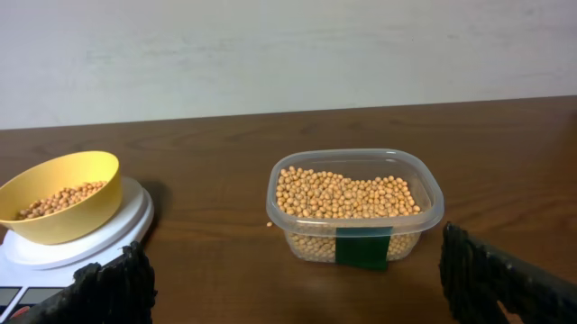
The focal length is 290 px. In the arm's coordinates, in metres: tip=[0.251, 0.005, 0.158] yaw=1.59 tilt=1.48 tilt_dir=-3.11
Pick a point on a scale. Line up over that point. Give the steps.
Scale: at (39, 265)
Going straight down, the gripper lands: below the image
Gap right in the image: about -0.252 m
Gap up in the image: about 0.127 m
Image right, in the arm's axes = (cos(yaw), sin(yaw)) = (cos(1.59), sin(1.59)) = (-0.019, 1.000)
Image up, in the arm's axes = (-sin(yaw), cos(yaw)) = (-1.000, -0.019)
Move = gap right * image right + gap up * image up = -0.252 * (-0.019, 1.000) + 0.127 * (-1.000, -0.019) = (-0.122, -0.254) m
Target = tip + move = (0.251, 0.005) + (-0.122, -0.254) = (0.129, -0.249) m
Distance to move = sqrt((-0.122)^2 + (-0.254)^2) = 0.282 m
Lined up before the move (within 0.02 m)? 0.282 >= 0.02, so no
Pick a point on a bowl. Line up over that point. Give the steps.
Bowl: at (83, 166)
Going straight down, the gripper lands: below the image
Gap right in the image: about -0.256 m
Gap up in the image: about 0.237 m
Image right, in the arm's axes = (cos(yaw), sin(yaw)) = (cos(1.59), sin(1.59)) = (-0.019, 1.000)
Image up, in the arm's axes = (-sin(yaw), cos(yaw)) = (-1.000, -0.019)
Move = gap right * image right + gap up * image up = -0.256 * (-0.019, 1.000) + 0.237 * (-1.000, -0.019) = (-0.232, -0.261) m
Target = tip + move = (0.251, 0.005) + (-0.232, -0.261) = (0.019, -0.256) m
Distance to move = sqrt((-0.232)^2 + (-0.261)^2) = 0.349 m
Lined up before the move (within 0.02 m)? 0.349 >= 0.02, so no
